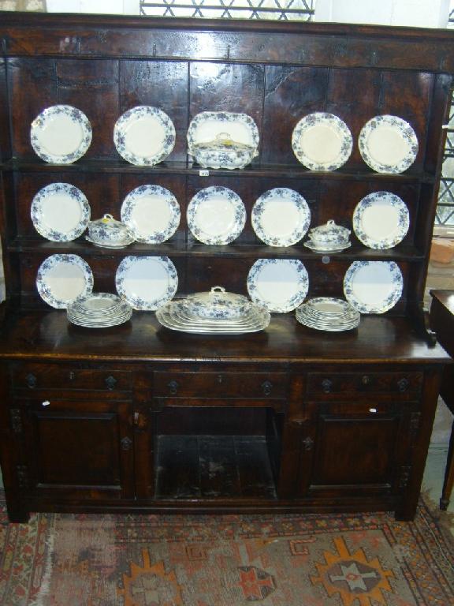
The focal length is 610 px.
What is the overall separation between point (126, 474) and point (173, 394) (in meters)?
0.43

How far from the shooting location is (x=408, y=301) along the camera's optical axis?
9.30 ft

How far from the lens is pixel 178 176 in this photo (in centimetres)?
270

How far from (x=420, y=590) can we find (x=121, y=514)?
126 cm

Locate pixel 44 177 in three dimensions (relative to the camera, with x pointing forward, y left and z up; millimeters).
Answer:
(2674, 798, 550)

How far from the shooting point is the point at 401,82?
259 centimetres

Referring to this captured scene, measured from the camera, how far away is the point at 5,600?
226 centimetres

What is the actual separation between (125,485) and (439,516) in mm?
1408

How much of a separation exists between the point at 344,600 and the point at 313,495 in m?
0.45

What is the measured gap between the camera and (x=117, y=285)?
2.82 metres

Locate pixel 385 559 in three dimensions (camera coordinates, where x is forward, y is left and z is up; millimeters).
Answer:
(2520, -654, -1057)

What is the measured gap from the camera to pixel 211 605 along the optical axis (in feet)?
7.47

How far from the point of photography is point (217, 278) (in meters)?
2.85

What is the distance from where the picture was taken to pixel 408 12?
2637 millimetres

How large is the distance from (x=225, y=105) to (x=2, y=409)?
5.09 feet

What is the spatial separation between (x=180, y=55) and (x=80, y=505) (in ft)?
6.18

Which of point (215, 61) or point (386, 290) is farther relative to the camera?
point (386, 290)

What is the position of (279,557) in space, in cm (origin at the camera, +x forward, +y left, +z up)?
(250, -21, -104)

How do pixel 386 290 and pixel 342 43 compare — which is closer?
pixel 342 43

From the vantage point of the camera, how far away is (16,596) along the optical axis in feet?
7.48
